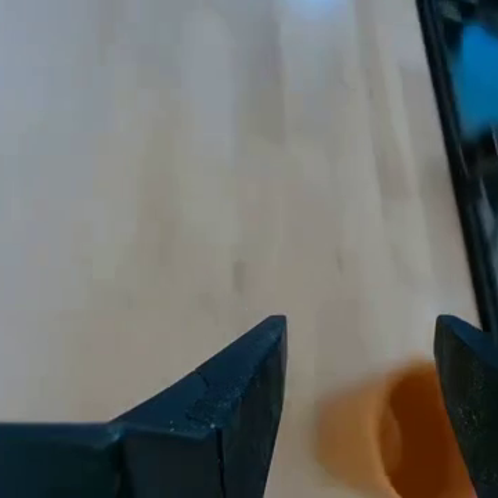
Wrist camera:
- the orange mug seen at (392,414) offset above or below gripper aim (wrist camera) (cm; positive means down): 17.8
- estimated depth of the orange mug seen at (392,414) (cm): 34.3
- side offset the orange mug seen at (392,414) (cm; positive means left): -4.6
